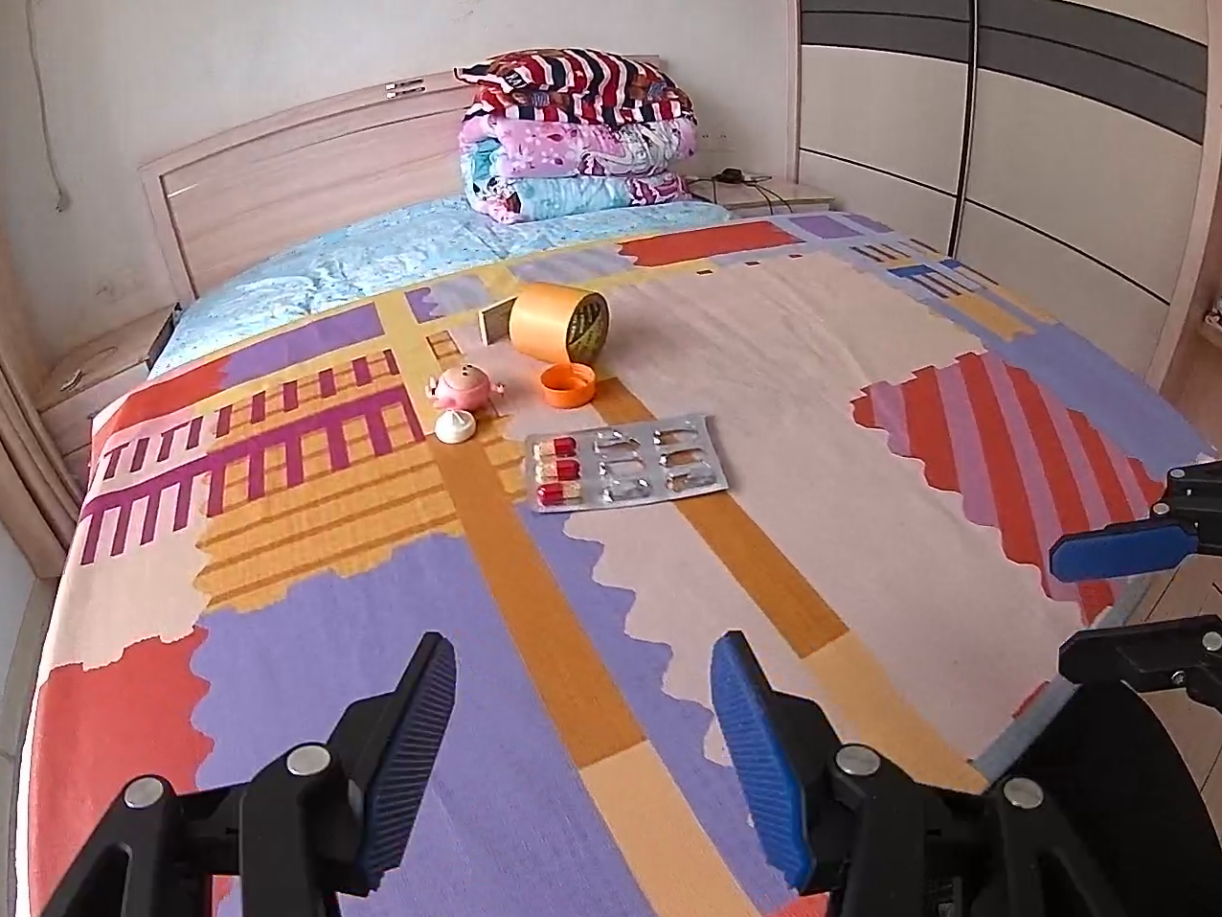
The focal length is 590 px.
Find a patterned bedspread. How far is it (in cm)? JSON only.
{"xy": [340, 671], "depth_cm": 20.3}
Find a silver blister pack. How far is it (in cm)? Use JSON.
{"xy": [627, 467], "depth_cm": 27.7}
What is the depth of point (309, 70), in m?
1.293
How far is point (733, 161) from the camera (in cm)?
203.1
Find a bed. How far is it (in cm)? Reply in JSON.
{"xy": [474, 613], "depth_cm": 22.2}
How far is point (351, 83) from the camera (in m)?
1.378
